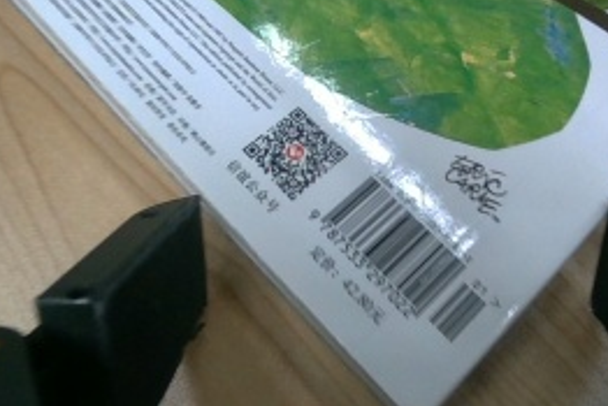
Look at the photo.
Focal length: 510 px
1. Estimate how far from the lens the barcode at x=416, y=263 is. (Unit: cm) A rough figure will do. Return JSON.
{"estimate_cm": 9}
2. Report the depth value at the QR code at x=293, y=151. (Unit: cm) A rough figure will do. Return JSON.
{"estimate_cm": 10}
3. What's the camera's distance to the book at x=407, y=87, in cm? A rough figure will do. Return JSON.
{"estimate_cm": 11}
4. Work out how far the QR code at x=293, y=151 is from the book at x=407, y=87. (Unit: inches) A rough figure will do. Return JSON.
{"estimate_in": 1}
